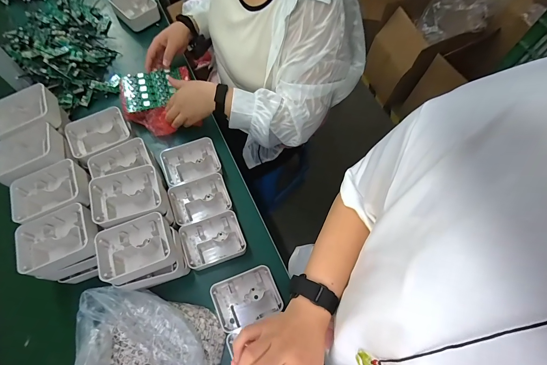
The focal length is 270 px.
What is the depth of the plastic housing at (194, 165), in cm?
66.1
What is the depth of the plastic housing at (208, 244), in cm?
60.2
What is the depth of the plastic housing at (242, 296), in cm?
56.8
